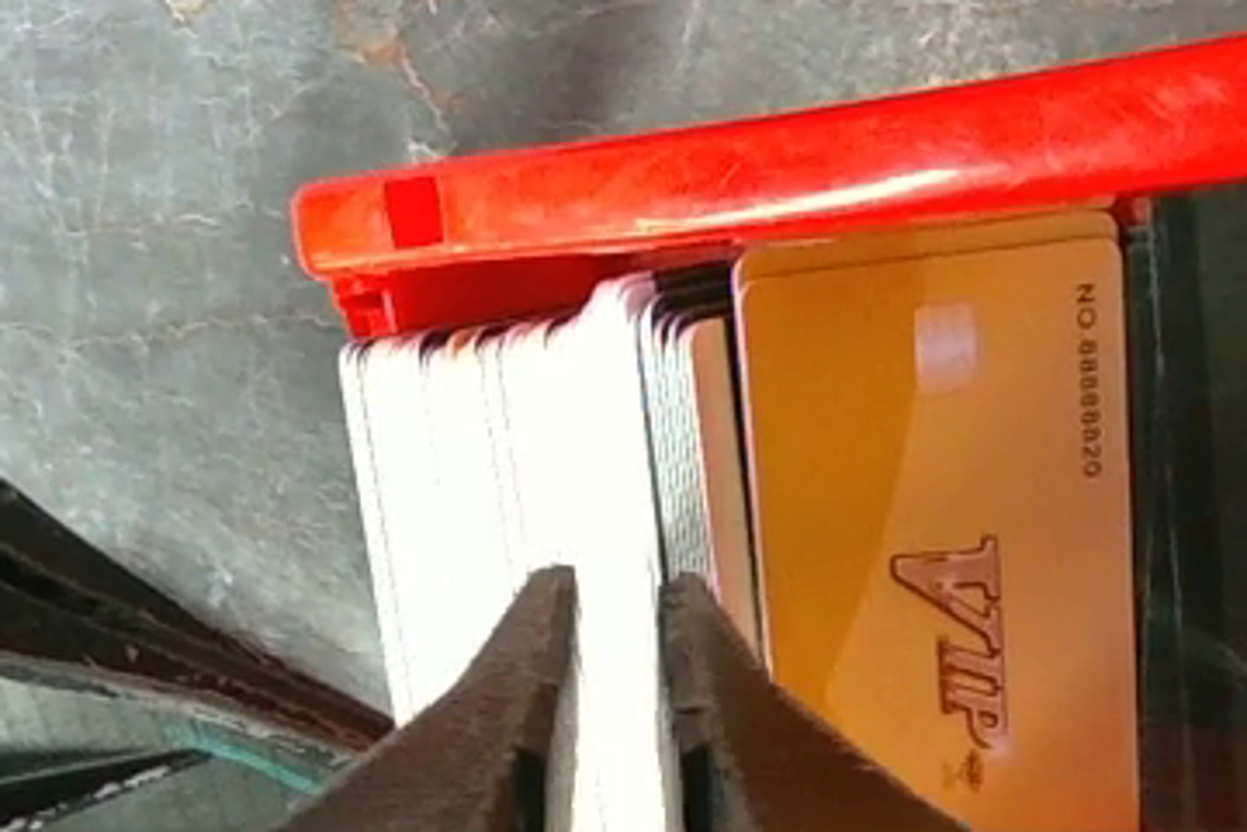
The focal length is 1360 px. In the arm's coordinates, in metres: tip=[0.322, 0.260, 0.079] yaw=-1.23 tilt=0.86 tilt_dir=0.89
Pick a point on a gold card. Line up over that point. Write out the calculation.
Gold card: at (933, 400)
Spot straight below the gripper: (832, 488)
Gap right in the picture: about 0.028 m
Gap up in the picture: about 0.021 m
Picture right, in the arm's axes = (cos(yaw), sin(yaw)) = (cos(-1.23), sin(-1.23)) = (0.334, -0.942)
Picture up, in the arm's axes = (-sin(yaw), cos(yaw)) = (0.942, 0.334)
Move = gap right * picture right + gap up * picture up = 0.028 * (0.334, -0.942) + 0.021 * (0.942, 0.334) = (0.029, -0.019) m
Target = tip + move = (0.322, 0.260) + (0.029, -0.019) = (0.351, 0.241) m
Distance to move = sqrt(0.029^2 + (-0.019)^2) = 0.035 m
Lined up before the move (within 0.02 m)? 0.035 >= 0.02, so no
